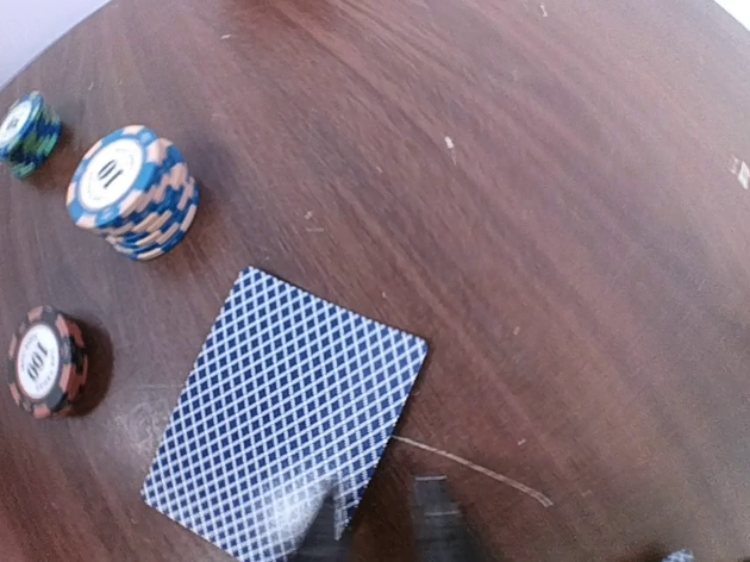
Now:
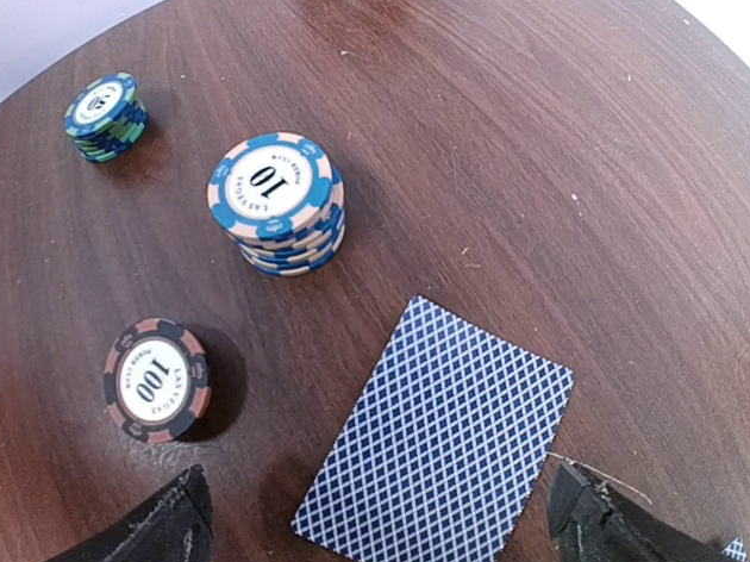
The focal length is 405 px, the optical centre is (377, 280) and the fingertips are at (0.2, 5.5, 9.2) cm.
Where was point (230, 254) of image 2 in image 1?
[105, 244]
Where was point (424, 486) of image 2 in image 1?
[257, 465]
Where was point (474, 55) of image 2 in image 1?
[354, 12]
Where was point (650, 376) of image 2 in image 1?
[545, 346]
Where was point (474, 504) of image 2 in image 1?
[307, 488]
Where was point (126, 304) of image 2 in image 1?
[33, 297]
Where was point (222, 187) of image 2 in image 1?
[78, 184]
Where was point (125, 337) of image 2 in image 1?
[21, 324]
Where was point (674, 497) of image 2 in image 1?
[586, 497]
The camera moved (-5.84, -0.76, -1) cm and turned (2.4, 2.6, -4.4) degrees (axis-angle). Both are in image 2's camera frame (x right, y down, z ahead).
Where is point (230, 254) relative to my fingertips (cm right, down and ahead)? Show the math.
Same point in image 1: (105, 244)
Lens distortion: too large to triangulate
Depth by eye ≈ 14.1 cm
Right of the camera ≈ -5.4 cm
Down from the camera ≈ -0.9 cm
From the fingertips = (right, down, depth) - fingertips = (-5.4, -0.9, 14.1) - (0.2, 5.5, 9.2) = (-5.6, -6.4, 4.9) cm
Would the fingertips close on that exact spot? no
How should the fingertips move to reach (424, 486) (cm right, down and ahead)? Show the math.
Same point in image 1: (257, 465)
Lens distortion: too large to triangulate
Depth by eye ≈ 11.3 cm
Right of the camera ≈ 1.4 cm
Down from the camera ≈ 6.3 cm
From the fingertips = (right, down, depth) - fingertips = (1.4, 6.3, 11.3) - (0.2, 5.5, 9.2) = (1.2, 0.8, 2.1) cm
Would the fingertips close on that exact spot? no
